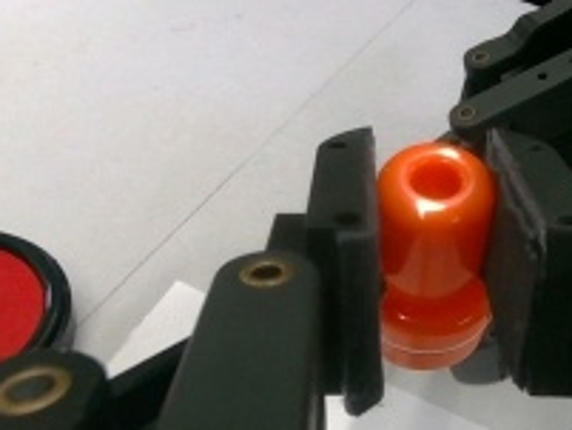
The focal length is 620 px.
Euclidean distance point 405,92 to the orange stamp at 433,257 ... 9.5 inches
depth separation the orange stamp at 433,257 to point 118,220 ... 5.4 inches
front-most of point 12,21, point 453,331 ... point 453,331
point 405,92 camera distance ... 12.6 inches
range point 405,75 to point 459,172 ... 9.9 inches
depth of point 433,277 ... 3.8 inches
